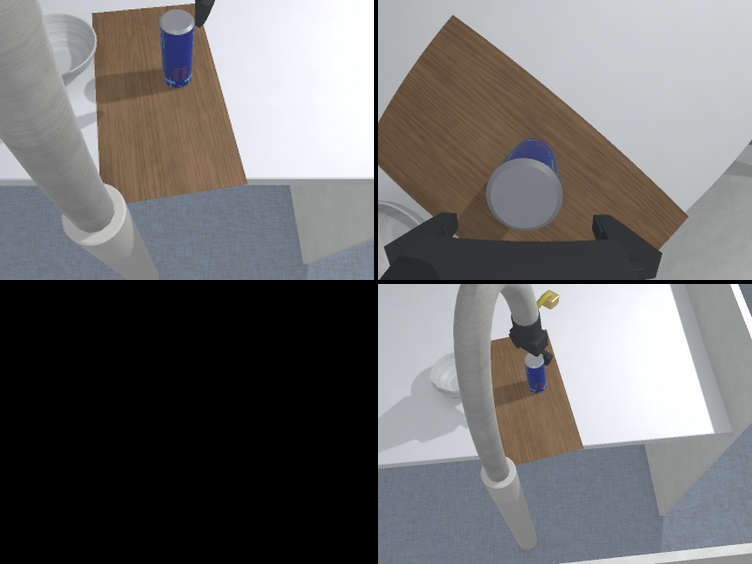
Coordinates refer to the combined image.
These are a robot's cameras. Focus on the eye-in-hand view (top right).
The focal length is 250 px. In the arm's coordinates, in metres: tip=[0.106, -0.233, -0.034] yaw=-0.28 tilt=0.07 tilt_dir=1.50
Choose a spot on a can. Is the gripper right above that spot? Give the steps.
Can: pixel (526, 186)
Where the gripper would land: (526, 208)
Offset right in the image ~ 0.000 m
Offset up in the image ~ 0.015 m
Image right, in the arm's axes = (cos(yaw), sin(yaw)) = (cos(-0.28), sin(-0.28)) = (0.961, -0.276)
Image up, in the arm's axes = (-sin(yaw), cos(yaw)) = (0.276, 0.961)
Move = offset right * image right + offset up * image up = 0.000 * (0.961, -0.276) + 0.015 * (0.276, 0.961) = (0.004, 0.014) m
New position = tip + move = (0.106, -0.233) + (0.004, 0.014) = (0.110, -0.219) m
Distance to move = sqrt(0.004**2 + 0.014**2) = 0.015 m
Lined up (within 0.02 m)? 0.015 < 0.02, so yes
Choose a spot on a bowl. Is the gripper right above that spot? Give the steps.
Bowl: pixel (379, 232)
Where the gripper would land: (526, 208)
Offset right in the image ~ -0.234 m
Offset up in the image ~ -0.105 m
Image right, in the arm's axes = (cos(yaw), sin(yaw)) = (cos(-0.28), sin(-0.28)) = (0.961, -0.276)
Image up, in the arm's axes = (-sin(yaw), cos(yaw)) = (0.276, 0.961)
Move = offset right * image right + offset up * image up = -0.234 * (0.961, -0.276) + (-0.105) * (0.276, 0.961) = (-0.254, -0.036) m
New position = tip + move = (0.106, -0.233) + (-0.254, -0.036) = (-0.148, -0.269) m
Distance to move = sqrt((-0.254)**2 + (-0.036)**2) = 0.257 m
Lined up (within 0.02 m)? 0.257 >= 0.02, so no
